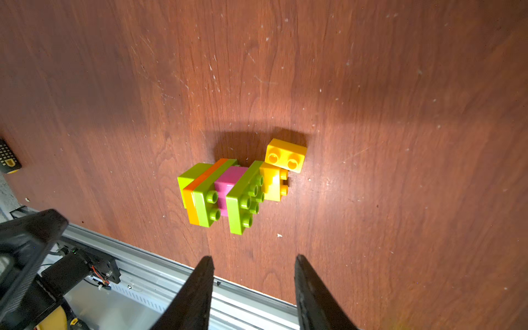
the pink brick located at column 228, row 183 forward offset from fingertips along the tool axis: 6.7 centimetres
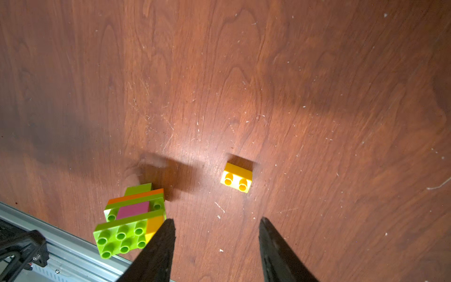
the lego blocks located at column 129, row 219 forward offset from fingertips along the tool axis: 4.9 centimetres
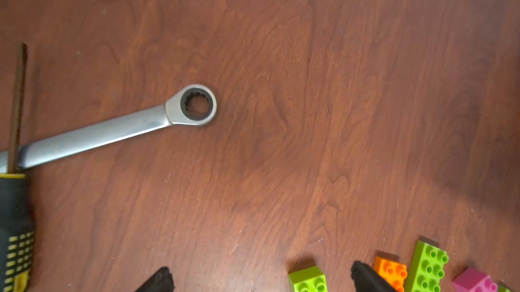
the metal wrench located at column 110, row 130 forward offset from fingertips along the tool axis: 10.3 centimetres
